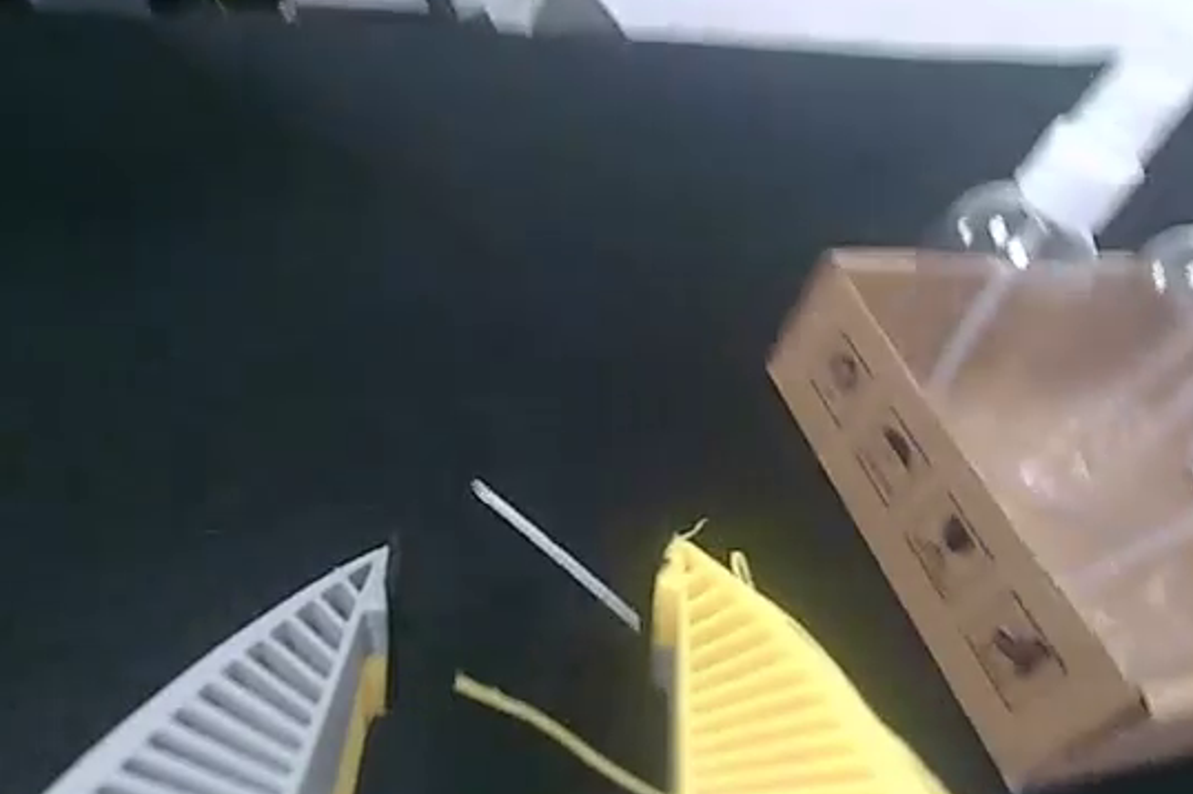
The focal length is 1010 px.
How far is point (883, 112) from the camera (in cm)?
52.3
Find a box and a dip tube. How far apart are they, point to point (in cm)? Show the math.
Box: pixel (923, 511), depth ≈ 29.3 cm
Dip tube: pixel (562, 551), depth ≈ 28.2 cm
Gap across the image ≈ 10.6 cm
Depth gap = 29.3 - 28.2 = 1.1 cm
Straight-line distance = √(gap across the image² + depth gap²) = √(10.6² + 1.1²) = 10.7 cm
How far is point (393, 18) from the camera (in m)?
0.484
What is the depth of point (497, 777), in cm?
23.4
